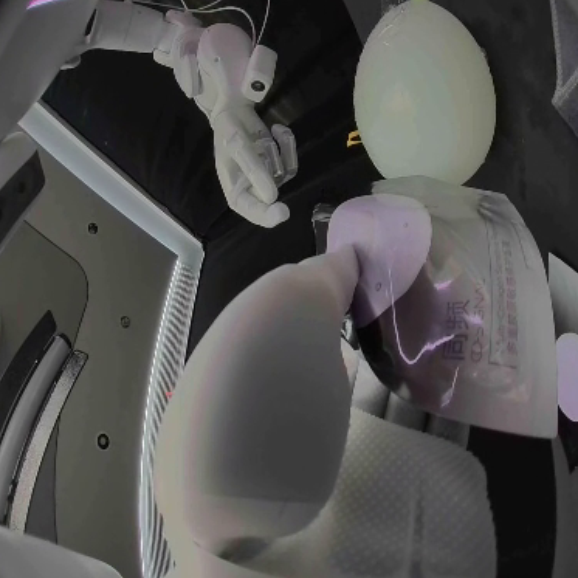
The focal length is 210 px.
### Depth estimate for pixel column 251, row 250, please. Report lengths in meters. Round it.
Close to 1.35 m.

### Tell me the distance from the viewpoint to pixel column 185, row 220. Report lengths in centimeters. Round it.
I'd estimate 175 cm.

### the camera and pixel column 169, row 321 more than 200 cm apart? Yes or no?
no

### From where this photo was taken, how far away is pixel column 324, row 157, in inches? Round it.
Depth: 45 in.

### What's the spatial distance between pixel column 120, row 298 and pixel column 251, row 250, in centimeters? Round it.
It's about 100 cm.

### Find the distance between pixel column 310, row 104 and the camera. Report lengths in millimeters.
1031 mm, roughly.

